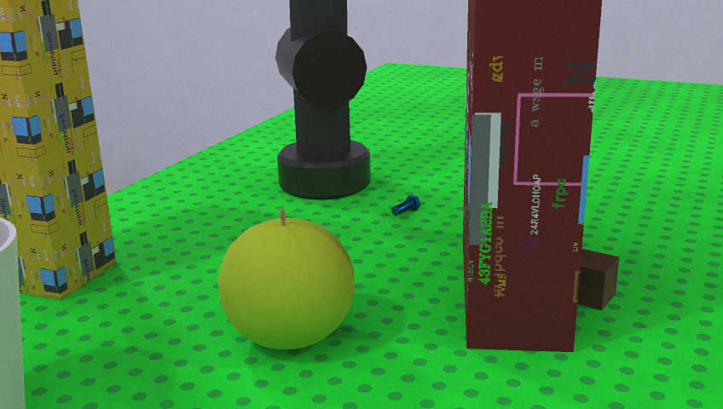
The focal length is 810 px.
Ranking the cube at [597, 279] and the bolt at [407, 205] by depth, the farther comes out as the bolt.
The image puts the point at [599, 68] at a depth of 2.8 metres.
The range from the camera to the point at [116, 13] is 3.0 metres.
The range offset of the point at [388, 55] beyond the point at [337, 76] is 2.2 metres.
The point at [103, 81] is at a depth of 3.1 metres.
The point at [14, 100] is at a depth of 0.5 metres.
